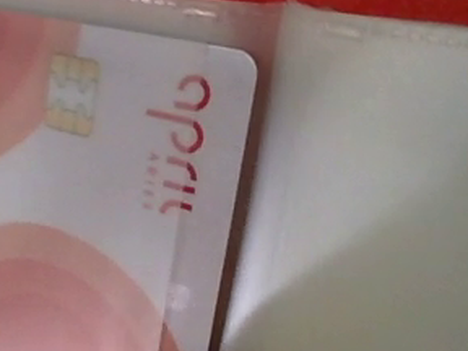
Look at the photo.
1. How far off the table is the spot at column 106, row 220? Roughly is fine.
Its height is 0.00m.
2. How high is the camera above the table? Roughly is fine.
It's 0.08m up.
